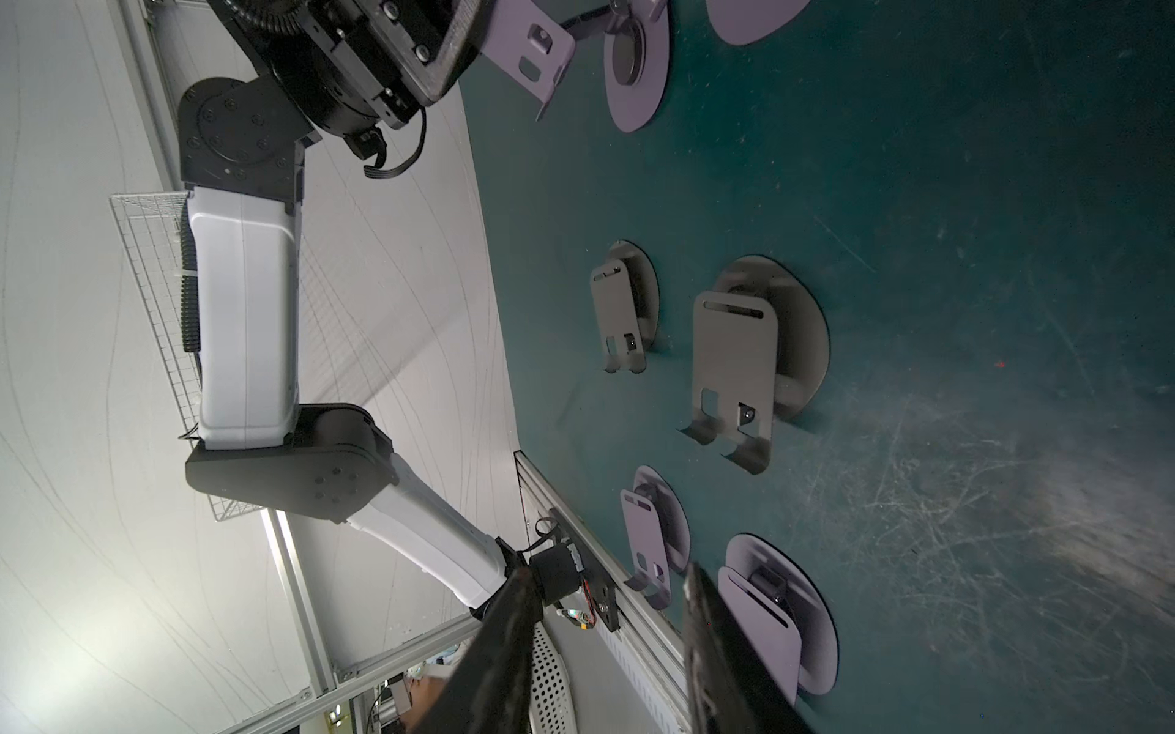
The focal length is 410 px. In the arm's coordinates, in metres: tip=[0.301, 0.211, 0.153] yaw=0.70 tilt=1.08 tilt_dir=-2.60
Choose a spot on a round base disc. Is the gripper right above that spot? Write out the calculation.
Round base disc: at (753, 554)
Going straight down, the gripper lands at: (951, 440)
Offset right in the picture ≈ -0.083 m
Offset up in the picture ≈ -0.119 m
Picture right, in the arm's axes = (cos(yaw), sin(yaw)) = (cos(0.70), sin(0.70)) = (0.765, 0.644)
Picture up, in the arm's axes = (-sin(yaw), cos(yaw)) = (-0.644, 0.765)
Move = offset right × picture right + offset up × picture up = -0.083 × (0.765, 0.644) + (-0.119) × (-0.644, 0.765) = (0.013, -0.144) m
Target = tip + move = (0.301, 0.211) + (0.013, -0.144) = (0.314, 0.067) m
Length of the move = √(0.013² + (-0.144)²) = 0.145 m
Lined up (within 0.02 m)? 0.145 ≥ 0.02, so no
